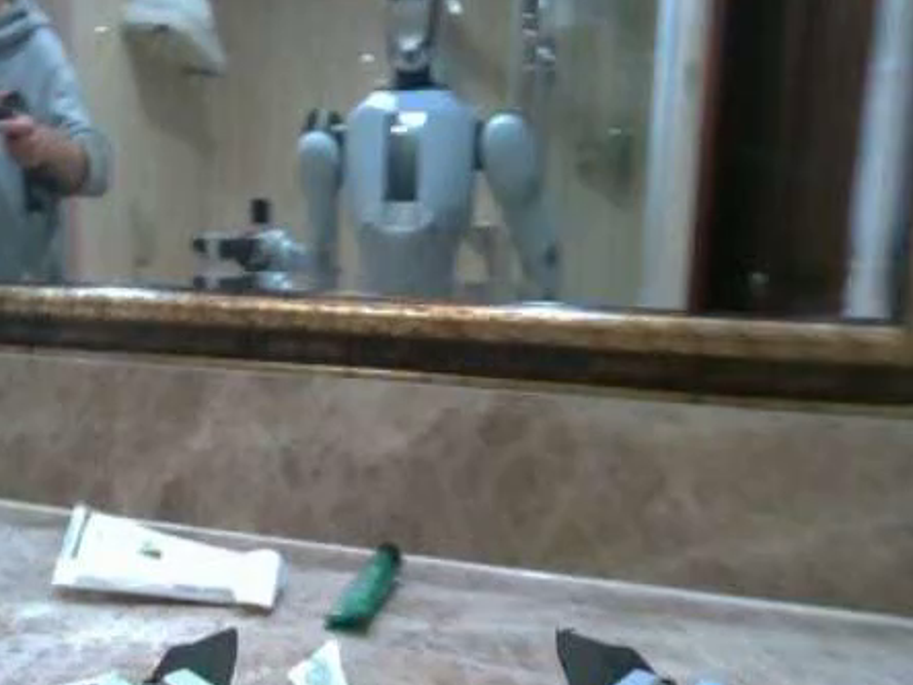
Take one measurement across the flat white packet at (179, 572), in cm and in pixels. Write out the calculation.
Physical span ≈ 17.7 cm
Opposite edges: (61, 545), (275, 595)
Apparent span = √((275 − 61)² + (595 − 545)²) = 220 px
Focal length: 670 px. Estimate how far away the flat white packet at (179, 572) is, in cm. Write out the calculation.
Distance = focal length × physical span / apparent span = 670 × 17.7 / 220 = 53.9 cm
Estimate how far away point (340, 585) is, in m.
0.563
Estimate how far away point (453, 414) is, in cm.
60.1
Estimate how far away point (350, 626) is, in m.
0.498
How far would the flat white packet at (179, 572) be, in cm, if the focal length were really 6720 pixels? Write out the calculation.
Distance = focal length × physical span / apparent span = 6720 × 17.7 / 220 = 540.7 cm
